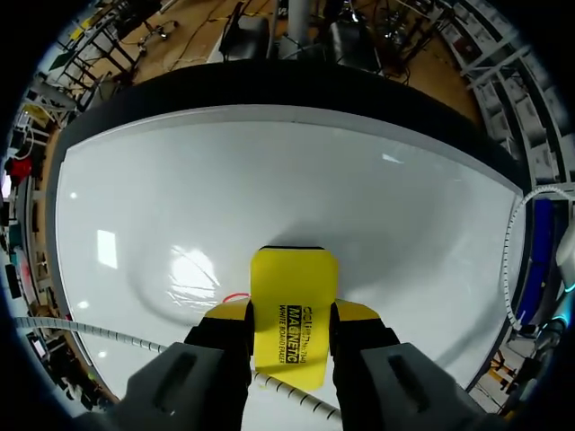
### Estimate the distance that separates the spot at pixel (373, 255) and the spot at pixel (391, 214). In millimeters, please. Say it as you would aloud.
thirty-six millimetres

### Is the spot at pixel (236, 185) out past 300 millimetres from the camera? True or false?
false

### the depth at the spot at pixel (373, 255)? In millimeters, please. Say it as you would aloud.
one hundred thirty-seven millimetres

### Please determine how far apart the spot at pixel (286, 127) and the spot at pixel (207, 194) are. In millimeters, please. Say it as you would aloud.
seventy-nine millimetres

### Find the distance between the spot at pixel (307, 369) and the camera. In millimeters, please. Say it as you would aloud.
eighty-six millimetres

